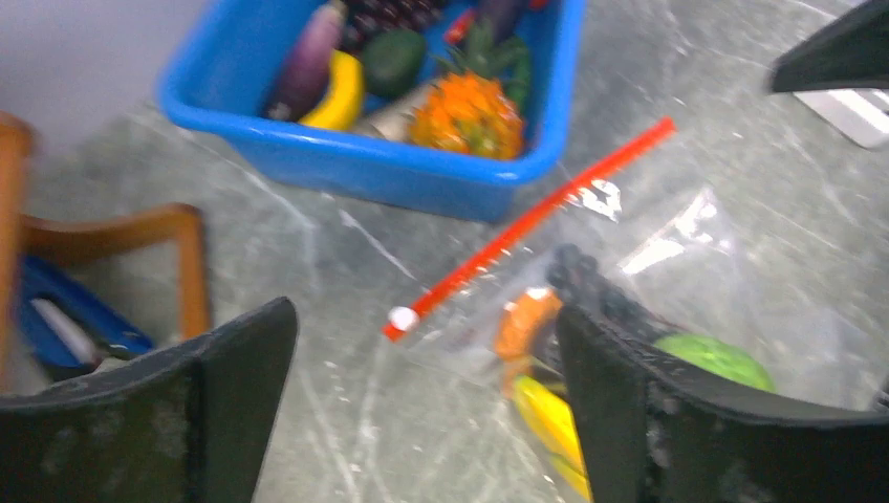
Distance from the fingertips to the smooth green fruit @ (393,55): 36.6 centimeters.
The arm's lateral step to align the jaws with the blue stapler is 28.1 centimeters to the left.
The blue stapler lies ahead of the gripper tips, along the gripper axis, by 8.9 centimeters.
